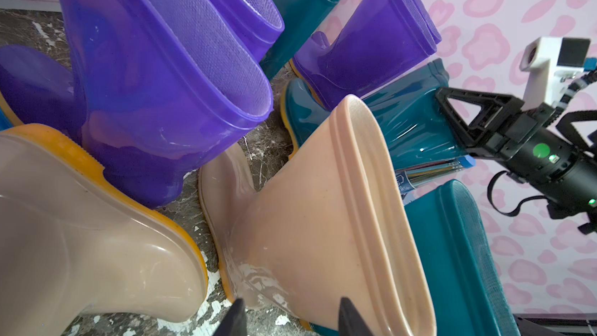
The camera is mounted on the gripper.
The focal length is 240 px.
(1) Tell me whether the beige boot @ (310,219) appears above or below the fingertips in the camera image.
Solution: Above.
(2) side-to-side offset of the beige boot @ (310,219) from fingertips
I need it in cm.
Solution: 1.5 cm right.
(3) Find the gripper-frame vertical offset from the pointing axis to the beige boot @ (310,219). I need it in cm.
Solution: 2.9 cm down.
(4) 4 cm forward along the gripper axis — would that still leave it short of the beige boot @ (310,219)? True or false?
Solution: True.
